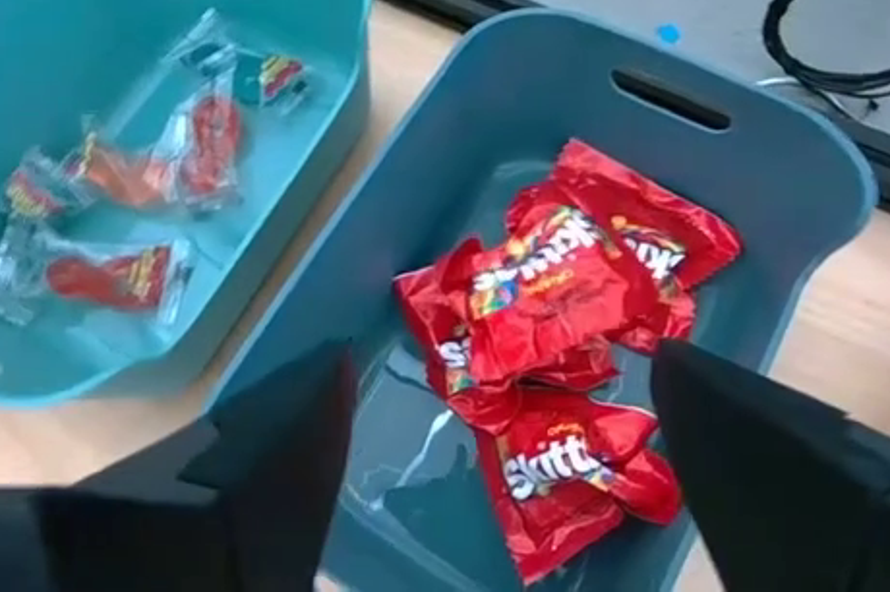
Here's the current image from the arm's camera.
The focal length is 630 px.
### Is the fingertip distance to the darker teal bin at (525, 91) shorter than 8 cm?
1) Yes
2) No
2) No

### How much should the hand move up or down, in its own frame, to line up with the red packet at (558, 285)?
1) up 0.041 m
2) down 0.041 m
2) down 0.041 m

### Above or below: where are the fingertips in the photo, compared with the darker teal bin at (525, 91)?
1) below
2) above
1) below

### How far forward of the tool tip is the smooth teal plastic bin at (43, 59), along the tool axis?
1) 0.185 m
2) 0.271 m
1) 0.185 m

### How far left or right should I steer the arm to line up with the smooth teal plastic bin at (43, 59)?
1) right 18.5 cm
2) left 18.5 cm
2) left 18.5 cm

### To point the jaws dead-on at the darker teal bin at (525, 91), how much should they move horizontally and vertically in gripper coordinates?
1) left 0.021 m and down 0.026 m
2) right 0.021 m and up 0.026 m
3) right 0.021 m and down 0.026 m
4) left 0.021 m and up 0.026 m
2) right 0.021 m and up 0.026 m

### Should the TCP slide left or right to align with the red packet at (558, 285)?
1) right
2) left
1) right

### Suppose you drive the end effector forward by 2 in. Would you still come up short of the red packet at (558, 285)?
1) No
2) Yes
2) Yes

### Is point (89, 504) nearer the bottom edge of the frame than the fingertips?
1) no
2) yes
2) yes

